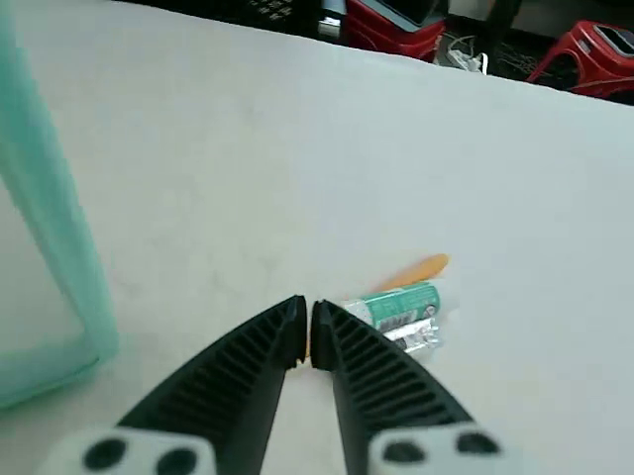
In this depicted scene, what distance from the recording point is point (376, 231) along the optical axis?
0.28 m

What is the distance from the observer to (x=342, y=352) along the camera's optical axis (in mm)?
107

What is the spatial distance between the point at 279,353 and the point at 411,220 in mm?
193

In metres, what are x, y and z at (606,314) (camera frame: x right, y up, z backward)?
(0.180, -0.049, -0.289)

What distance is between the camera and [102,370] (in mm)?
191

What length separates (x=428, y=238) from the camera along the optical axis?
28.5 cm

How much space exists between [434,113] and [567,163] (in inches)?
4.70

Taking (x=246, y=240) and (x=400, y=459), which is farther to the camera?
(x=246, y=240)

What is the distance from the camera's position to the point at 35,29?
0.986 ft

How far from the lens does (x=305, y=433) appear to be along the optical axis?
0.20 m

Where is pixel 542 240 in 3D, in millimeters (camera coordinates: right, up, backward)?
(150, -2, -312)

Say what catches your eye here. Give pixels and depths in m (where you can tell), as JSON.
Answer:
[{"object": "pouch wall", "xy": [45, 228]}, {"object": "tube", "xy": [396, 306], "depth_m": 0.222}]

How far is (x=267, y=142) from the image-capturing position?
0.30 metres

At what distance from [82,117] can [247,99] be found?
10.5 centimetres

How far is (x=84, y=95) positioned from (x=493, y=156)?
293 millimetres

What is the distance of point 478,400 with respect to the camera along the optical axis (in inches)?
9.09

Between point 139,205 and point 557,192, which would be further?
point 557,192

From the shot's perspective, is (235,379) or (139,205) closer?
(235,379)
